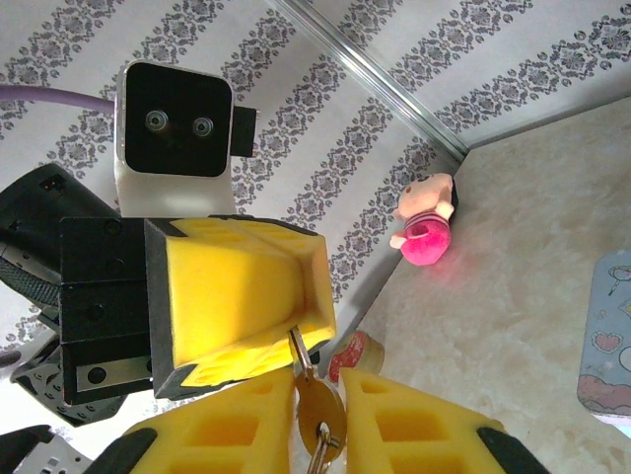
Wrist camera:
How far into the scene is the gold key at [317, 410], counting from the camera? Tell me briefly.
Roughly 3.4 in from the viewpoint.
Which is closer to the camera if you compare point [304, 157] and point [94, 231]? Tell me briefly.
Point [94, 231], by the look of it.
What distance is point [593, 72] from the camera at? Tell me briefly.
Somewhere near 20.9 in.
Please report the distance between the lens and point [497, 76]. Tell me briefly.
About 25.2 in from the camera.
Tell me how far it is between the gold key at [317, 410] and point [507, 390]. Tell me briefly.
Approximately 14.8 in.
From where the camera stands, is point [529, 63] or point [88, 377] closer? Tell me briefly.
Point [88, 377] is closer to the camera.
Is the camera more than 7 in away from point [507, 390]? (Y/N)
Y.
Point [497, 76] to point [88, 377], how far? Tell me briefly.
27.9 in
